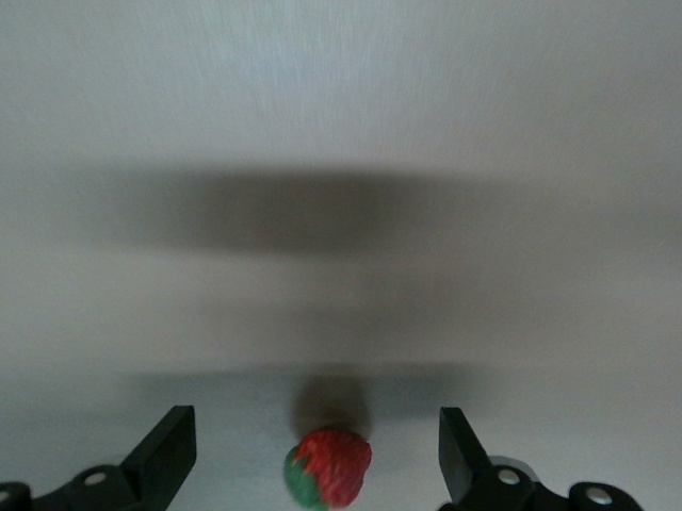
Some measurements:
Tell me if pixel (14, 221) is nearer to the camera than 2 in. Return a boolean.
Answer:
False
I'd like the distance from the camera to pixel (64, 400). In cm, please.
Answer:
Approximately 16.4 cm.
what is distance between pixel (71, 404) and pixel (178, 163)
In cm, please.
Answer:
approx 10.9 cm
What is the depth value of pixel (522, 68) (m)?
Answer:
It's about 0.142 m away.
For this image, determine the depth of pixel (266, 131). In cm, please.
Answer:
14.0 cm from the camera.
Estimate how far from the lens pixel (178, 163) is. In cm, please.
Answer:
About 14.0 cm from the camera.
